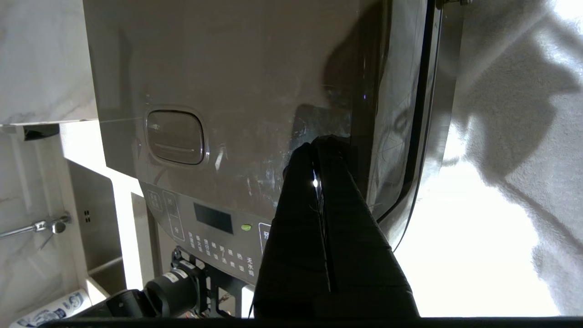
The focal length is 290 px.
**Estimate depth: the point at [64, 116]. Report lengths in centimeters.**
61.7 centimeters

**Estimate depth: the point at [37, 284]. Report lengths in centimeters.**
112.9 centimeters

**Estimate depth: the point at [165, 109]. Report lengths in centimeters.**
19.6 centimeters

